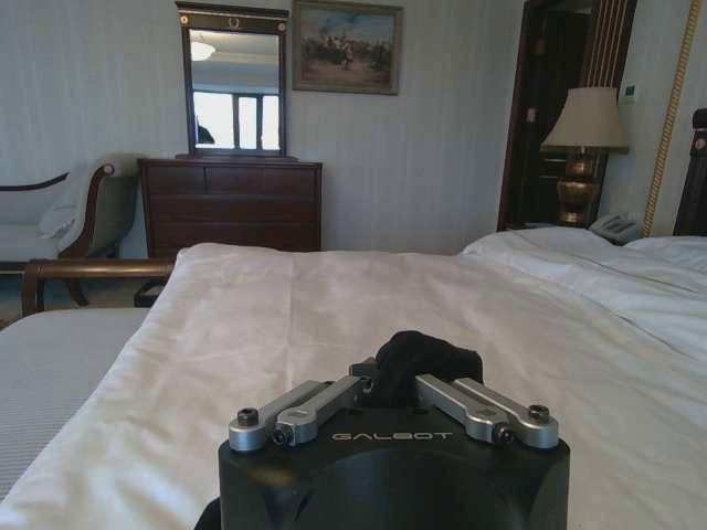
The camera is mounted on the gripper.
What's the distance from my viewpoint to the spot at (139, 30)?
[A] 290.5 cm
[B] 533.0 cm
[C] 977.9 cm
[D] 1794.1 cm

[A] 290.5 cm

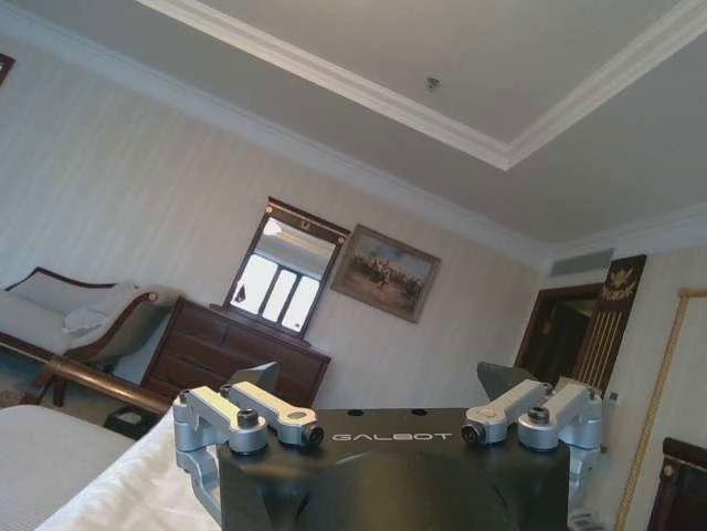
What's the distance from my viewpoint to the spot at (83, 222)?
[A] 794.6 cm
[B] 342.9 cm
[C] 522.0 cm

[B] 342.9 cm

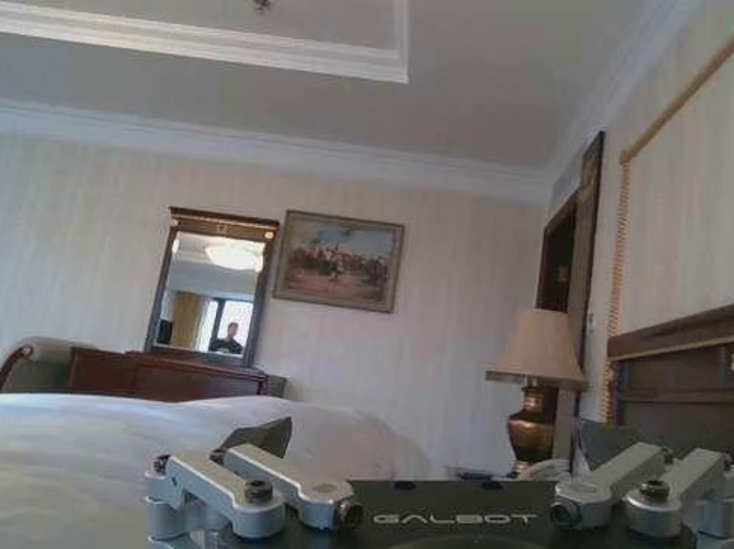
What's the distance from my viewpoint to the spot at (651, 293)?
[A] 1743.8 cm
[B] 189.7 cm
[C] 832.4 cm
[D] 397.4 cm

[B] 189.7 cm

